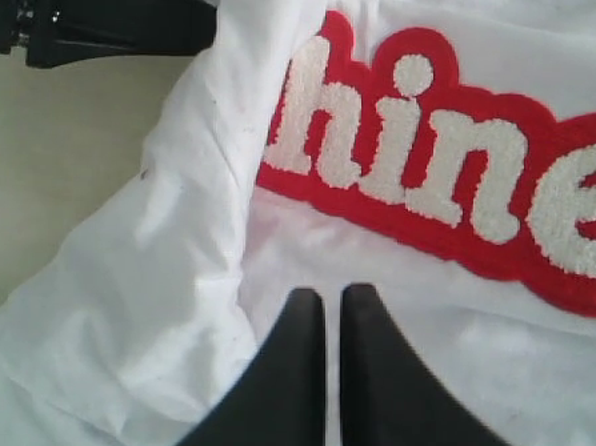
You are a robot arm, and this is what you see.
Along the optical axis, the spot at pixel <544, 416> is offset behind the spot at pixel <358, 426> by 157 millimetres.
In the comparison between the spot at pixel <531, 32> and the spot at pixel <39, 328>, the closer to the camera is the spot at pixel <531, 32>.
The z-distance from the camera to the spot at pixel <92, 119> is 355 millimetres.
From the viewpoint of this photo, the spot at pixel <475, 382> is 249 millimetres away.
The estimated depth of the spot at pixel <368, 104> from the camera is 273 millimetres.
